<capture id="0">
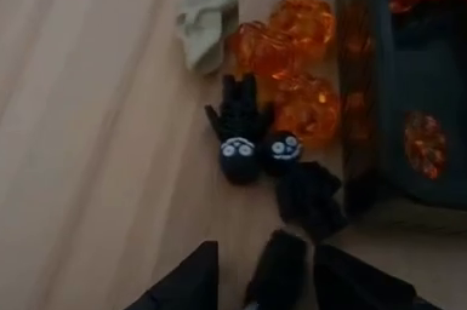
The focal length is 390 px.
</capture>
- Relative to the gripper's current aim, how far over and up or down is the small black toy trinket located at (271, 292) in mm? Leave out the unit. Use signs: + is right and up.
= [-2, -3]
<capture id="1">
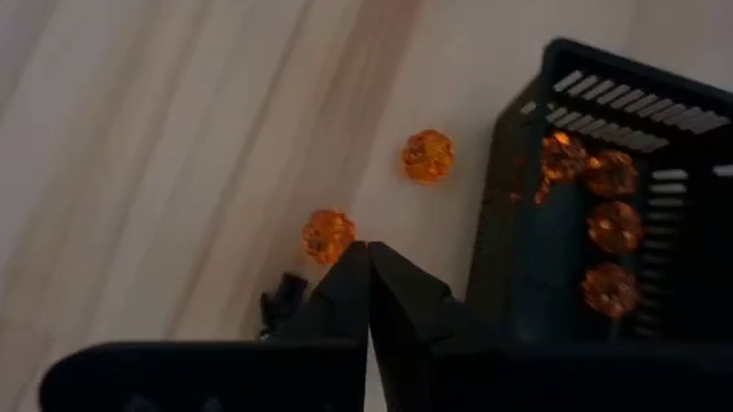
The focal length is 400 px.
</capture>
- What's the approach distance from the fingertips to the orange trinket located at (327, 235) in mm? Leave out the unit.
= 51
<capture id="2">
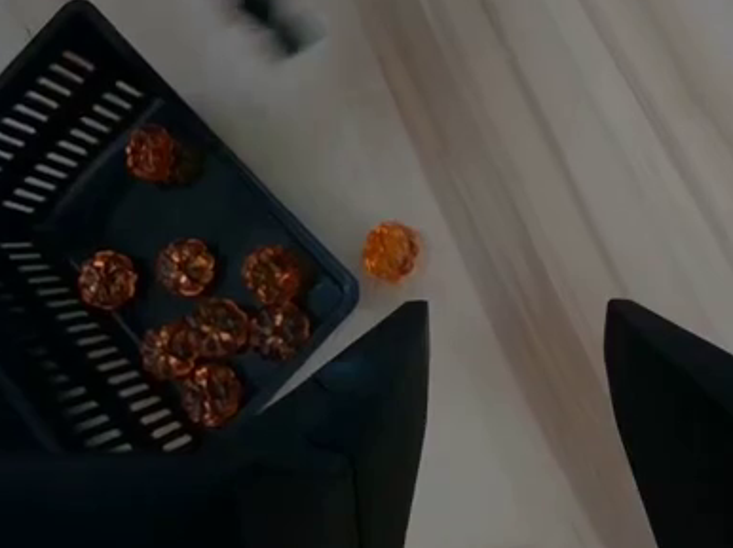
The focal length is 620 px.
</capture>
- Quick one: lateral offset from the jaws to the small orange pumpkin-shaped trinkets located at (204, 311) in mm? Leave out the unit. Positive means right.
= -112
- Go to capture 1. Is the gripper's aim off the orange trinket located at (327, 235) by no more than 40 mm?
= Yes.
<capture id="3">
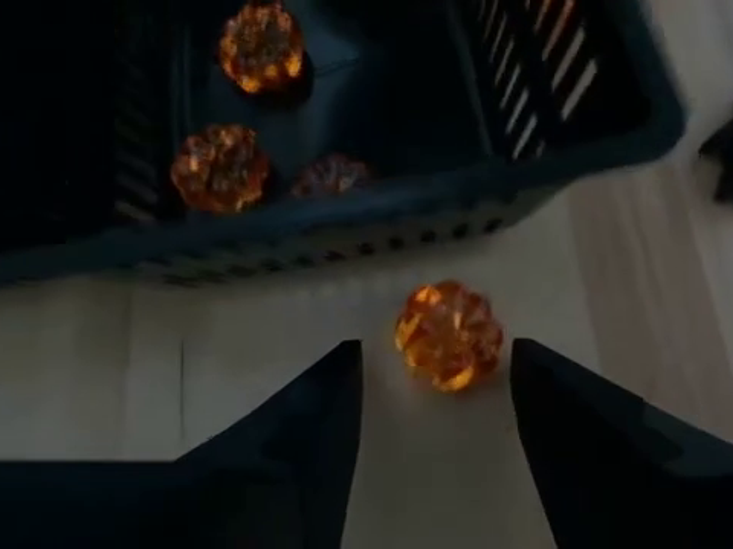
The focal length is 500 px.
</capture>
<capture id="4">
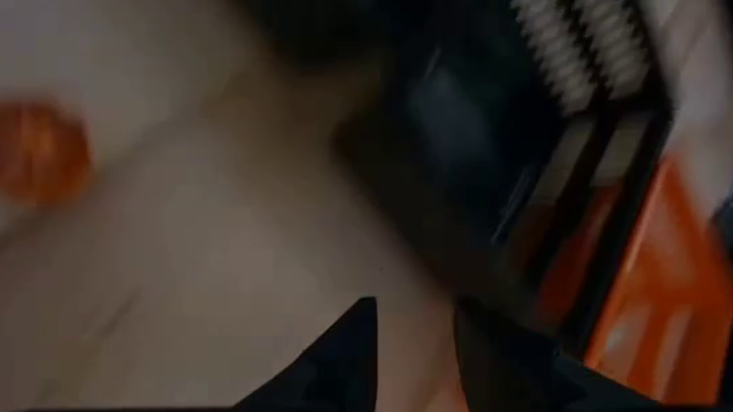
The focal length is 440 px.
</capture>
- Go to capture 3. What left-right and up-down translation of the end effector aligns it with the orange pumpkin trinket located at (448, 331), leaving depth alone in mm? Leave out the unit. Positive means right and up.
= [+2, +8]
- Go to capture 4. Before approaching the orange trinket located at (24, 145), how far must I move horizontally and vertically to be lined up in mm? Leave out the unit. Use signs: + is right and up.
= [-91, +42]
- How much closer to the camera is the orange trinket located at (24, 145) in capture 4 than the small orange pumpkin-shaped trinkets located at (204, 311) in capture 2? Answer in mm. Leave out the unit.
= 152
